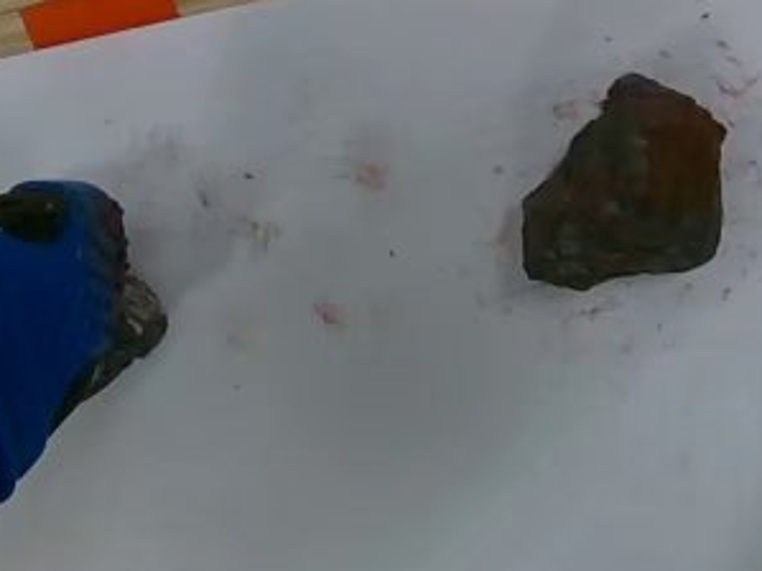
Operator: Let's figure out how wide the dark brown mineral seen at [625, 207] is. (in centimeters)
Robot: 2.1 centimetres.
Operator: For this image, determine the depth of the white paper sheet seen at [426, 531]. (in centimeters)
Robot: 15.3 centimetres.
